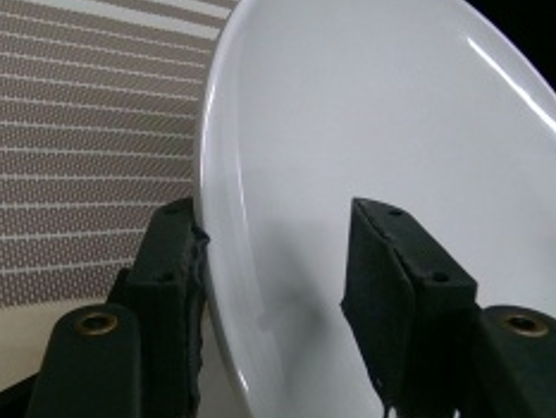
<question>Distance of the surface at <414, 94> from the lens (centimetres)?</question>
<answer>18.6cm</answer>
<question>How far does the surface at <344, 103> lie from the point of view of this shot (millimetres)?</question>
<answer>162mm</answer>
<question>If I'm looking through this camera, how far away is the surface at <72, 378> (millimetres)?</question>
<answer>58mm</answer>
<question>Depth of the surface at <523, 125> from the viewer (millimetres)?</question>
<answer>211mm</answer>
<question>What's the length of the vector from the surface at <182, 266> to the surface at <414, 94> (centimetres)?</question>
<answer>13.3cm</answer>
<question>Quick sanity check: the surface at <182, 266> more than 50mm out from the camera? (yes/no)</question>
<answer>yes</answer>
